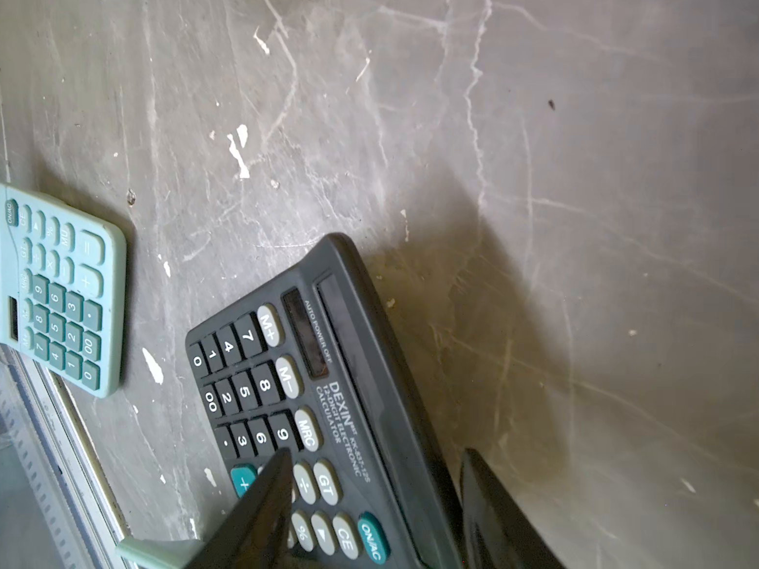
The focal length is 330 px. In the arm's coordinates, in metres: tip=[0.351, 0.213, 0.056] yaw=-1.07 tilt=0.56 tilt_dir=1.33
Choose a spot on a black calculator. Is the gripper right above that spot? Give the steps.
Black calculator: pixel (303, 377)
Where the gripper would land: (389, 439)
Gap right in the picture ≈ -0.041 m
Gap up in the picture ≈ 0.010 m
Picture right, in the arm's axes = (cos(yaw), sin(yaw)) = (cos(-1.07), sin(-1.07)) = (0.480, -0.877)
Picture up, in the arm's axes = (-sin(yaw), cos(yaw)) = (0.877, 0.480)
Move = gap right × picture right + gap up × picture up = -0.041 × (0.480, -0.877) + 0.010 × (0.877, 0.480) = (-0.011, 0.041) m
Target = tip + move = (0.351, 0.213) + (-0.011, 0.041) = (0.340, 0.254) m
Distance to move = √((-0.011)² + 0.041²) = 0.042 m
Lined up (within 0.02 m)? 0.042 ≥ 0.02, so no
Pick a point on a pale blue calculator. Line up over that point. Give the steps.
Pale blue calculator: pixel (33, 257)
Where the gripper would land: (389, 439)
Gap right in the picture ≈ -0.278 m
Gap up in the picture ≈ 0.050 m
Picture right, in the arm's axes = (cos(yaw), sin(yaw)) = (cos(-1.07), sin(-1.07)) = (0.480, -0.877)
Picture up, in the arm's axes = (-sin(yaw), cos(yaw)) = (0.877, 0.480)
Move = gap right × picture right + gap up × picture up = -0.278 × (0.480, -0.877) + 0.050 × (0.877, 0.480) = (-0.090, 0.268) m
Target = tip + move = (0.351, 0.213) + (-0.090, 0.268) = (0.261, 0.481) m
Distance to move = √((-0.090)² + 0.268²) = 0.283 m
Lined up before moving (within 0.02 m)? 0.283 ≥ 0.02, so no
